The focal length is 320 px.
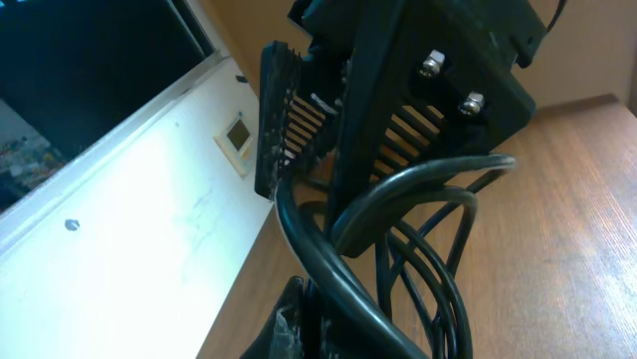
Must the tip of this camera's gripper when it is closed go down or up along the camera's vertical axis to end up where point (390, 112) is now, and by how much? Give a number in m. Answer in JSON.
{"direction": "up", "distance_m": 0.053}

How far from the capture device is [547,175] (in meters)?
0.589

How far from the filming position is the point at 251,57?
862mm

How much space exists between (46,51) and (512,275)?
1.411m

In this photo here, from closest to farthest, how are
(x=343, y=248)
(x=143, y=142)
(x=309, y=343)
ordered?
(x=309, y=343)
(x=343, y=248)
(x=143, y=142)

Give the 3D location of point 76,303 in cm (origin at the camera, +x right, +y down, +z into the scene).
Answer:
(-34.8, 17.7, 45.8)

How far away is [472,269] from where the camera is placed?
1.678ft

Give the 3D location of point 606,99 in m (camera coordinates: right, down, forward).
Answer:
(0.605, -0.170, 0.673)

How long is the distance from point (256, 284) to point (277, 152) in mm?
592

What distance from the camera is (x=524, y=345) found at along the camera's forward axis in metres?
0.405

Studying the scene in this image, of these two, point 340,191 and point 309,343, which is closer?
point 309,343

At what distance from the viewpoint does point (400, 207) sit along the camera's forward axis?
106 millimetres

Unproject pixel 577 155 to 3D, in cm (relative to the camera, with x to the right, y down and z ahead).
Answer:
(48.0, -4.6, 59.4)

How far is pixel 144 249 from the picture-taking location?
22.09 inches

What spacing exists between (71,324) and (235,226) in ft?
1.185

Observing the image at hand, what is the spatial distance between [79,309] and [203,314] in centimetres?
23.2

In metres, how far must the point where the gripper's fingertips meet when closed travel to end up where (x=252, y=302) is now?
0.620

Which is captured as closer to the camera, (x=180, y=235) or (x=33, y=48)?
(x=180, y=235)

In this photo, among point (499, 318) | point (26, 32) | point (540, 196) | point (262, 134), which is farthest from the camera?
point (26, 32)

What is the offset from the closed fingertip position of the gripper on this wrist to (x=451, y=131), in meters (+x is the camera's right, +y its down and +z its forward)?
(0.045, -0.050, 0.013)

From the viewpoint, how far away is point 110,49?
979mm

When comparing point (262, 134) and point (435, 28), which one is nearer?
point (435, 28)

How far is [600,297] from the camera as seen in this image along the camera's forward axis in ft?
1.345

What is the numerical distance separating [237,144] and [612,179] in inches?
29.52

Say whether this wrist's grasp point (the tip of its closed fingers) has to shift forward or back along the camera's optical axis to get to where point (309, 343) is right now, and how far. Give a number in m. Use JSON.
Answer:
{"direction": "back", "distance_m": 0.032}

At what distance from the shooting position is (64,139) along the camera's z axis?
4.199ft

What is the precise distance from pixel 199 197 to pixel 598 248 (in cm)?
69.5
